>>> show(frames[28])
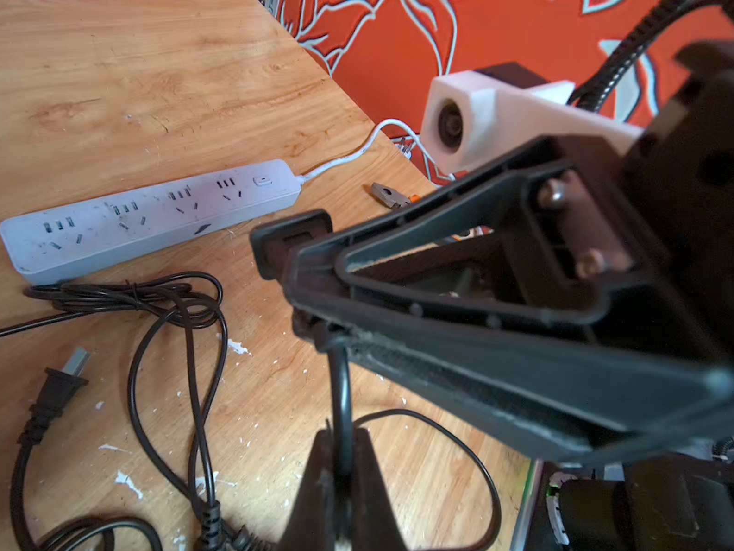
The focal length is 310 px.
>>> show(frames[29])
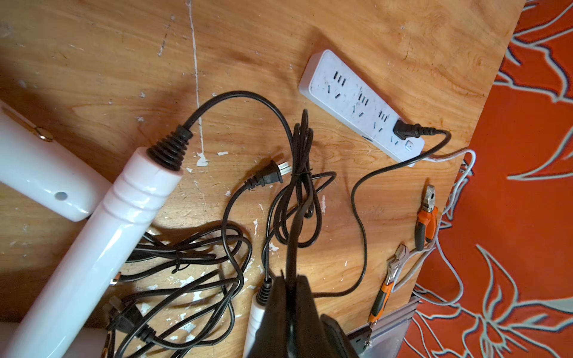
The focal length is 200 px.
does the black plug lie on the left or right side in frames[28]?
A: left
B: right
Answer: A
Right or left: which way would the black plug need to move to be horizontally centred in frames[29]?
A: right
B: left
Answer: B
